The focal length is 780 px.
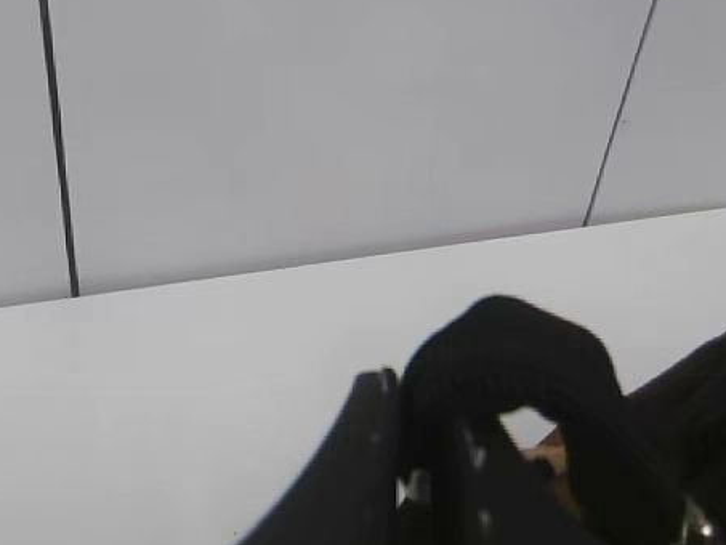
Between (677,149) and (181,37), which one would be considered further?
(677,149)

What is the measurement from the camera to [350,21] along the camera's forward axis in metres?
0.492

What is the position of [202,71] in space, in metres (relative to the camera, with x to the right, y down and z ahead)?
(-0.097, -0.123, 0.479)

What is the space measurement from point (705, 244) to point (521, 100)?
8.45 inches

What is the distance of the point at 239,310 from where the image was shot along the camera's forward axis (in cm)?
52.5

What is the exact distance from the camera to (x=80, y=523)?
15.26 inches

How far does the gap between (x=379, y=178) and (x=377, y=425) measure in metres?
0.481

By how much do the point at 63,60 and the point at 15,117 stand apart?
0.044m

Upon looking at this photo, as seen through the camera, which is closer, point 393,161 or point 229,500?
point 229,500

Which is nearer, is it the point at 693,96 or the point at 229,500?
the point at 229,500

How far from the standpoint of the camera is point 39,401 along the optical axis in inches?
17.63

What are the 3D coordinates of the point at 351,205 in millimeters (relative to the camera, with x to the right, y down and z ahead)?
(-8, -49, 576)

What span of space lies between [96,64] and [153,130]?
0.171ft

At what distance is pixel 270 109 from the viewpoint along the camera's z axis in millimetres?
509

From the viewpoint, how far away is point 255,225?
557 millimetres

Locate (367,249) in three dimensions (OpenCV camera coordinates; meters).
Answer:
(0.004, -0.018, 0.604)

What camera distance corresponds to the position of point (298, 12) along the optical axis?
47.7cm

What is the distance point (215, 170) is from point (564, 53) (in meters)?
0.265

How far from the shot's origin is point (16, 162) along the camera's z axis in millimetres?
472

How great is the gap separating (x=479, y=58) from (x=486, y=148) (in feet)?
0.245

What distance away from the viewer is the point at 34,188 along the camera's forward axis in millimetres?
486
